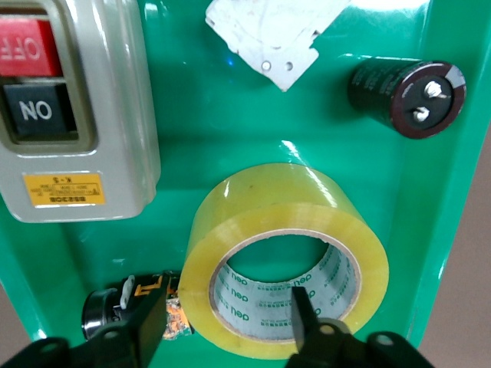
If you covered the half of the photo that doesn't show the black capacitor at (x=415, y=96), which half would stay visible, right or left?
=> Right
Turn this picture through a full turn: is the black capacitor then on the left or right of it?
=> Right
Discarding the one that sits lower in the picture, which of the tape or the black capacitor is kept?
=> The black capacitor
